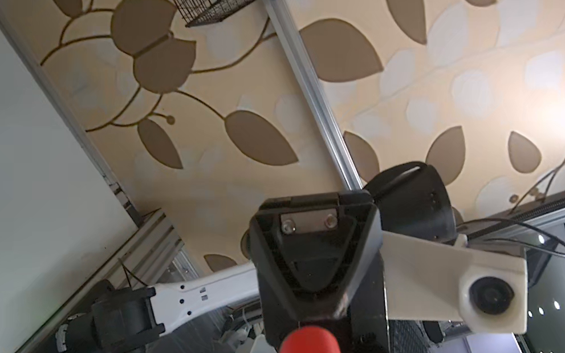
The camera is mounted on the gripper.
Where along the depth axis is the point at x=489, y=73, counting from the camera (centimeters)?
60.8 cm from the camera.
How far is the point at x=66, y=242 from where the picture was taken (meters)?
0.616 m or so.
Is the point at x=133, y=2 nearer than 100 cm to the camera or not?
yes
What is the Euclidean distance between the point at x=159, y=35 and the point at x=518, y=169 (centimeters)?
Looks like 67.2 cm.
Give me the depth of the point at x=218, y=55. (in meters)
It's 0.700 m away.
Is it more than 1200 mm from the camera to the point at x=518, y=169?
no
